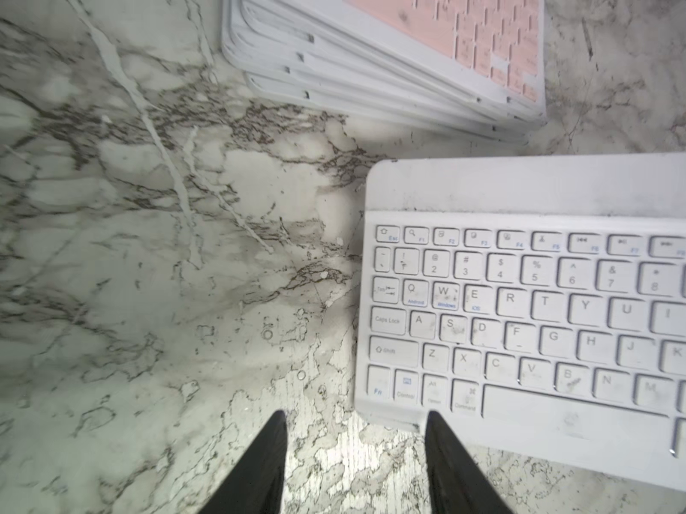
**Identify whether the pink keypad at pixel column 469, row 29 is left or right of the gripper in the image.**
right

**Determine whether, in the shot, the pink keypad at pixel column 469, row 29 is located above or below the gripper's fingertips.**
above

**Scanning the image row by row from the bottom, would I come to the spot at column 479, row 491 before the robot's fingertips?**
yes

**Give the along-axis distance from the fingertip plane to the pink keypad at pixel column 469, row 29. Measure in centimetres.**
18.2

